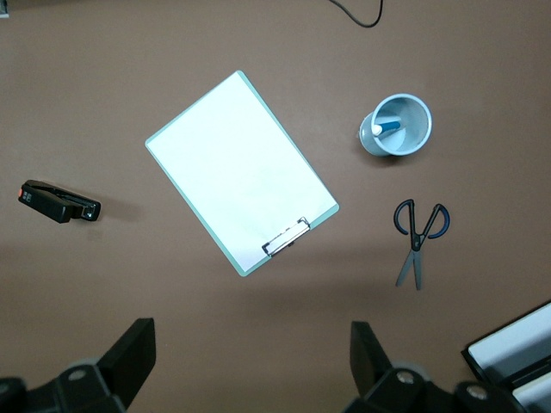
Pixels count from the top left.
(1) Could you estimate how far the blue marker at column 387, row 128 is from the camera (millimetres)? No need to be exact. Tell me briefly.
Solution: The depth is 514 millimetres.
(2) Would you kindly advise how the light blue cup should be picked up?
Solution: Grip it gently by its sides and keep it upright so that its contents don't fall out.
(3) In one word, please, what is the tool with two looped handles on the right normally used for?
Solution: Cutting
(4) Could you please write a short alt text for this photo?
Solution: Office supplies, including a clipboard, are spread out on a brown surface in front of a robot gripper.
